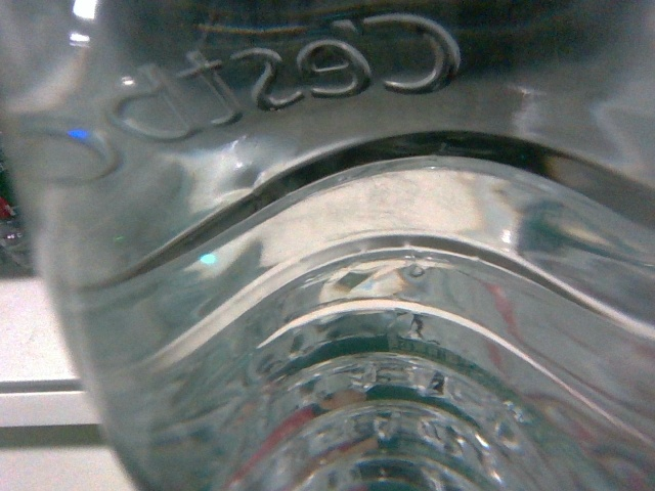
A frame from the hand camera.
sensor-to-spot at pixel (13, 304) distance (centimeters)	35.2
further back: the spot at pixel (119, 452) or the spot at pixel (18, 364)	spot at pixel (18, 364)
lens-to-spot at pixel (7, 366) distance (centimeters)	29.4
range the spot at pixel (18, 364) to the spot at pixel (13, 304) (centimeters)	8.4
